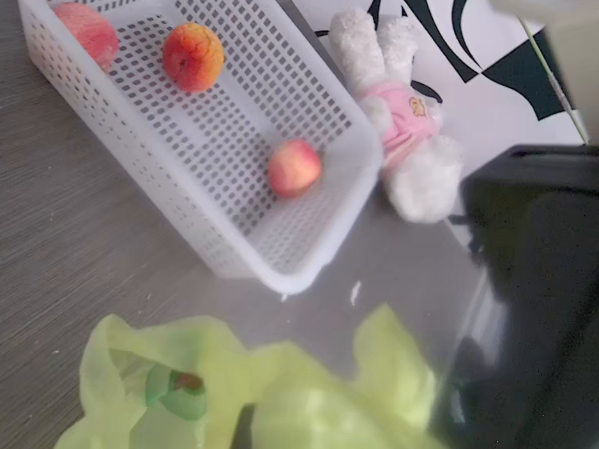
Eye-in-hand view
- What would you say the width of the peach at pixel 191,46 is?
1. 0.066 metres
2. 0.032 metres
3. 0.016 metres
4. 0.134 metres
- 1. 0.066 metres
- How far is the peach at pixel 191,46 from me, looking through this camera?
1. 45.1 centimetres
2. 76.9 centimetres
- 1. 45.1 centimetres
